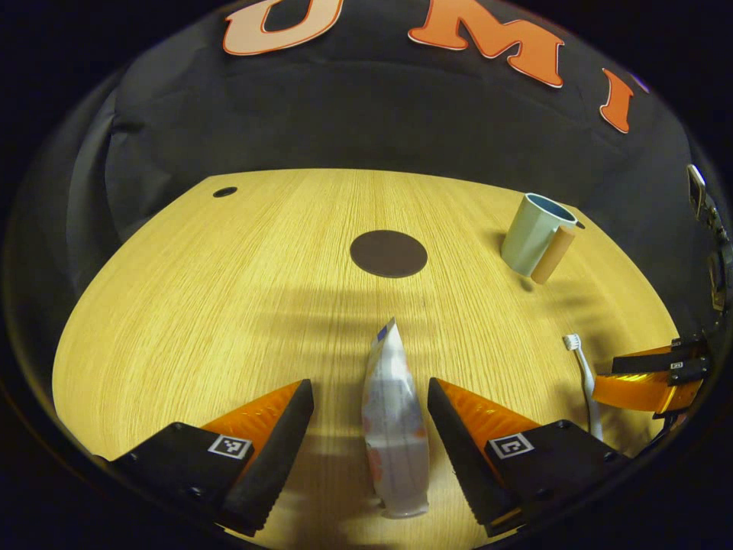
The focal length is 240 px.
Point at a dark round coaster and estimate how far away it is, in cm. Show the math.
Location: (389, 254)
Opposite edges: (350, 246), (426, 261)
Apparent span = √((426 - 350)² + (261 - 246)²) = 77 px
True span ≈ 9.3 cm
Distance from the camera = focal length · true span / apparent span = 240 · 9.3 / 77 = 29.0 cm
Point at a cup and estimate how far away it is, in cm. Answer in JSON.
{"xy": [542, 215], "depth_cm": 22.2}
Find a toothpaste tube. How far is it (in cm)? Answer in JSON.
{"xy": [396, 444], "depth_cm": 10.6}
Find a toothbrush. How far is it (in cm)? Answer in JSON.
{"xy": [573, 341], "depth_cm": 18.8}
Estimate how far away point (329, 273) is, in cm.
25.5
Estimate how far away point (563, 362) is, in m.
0.179
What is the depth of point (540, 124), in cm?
35.7
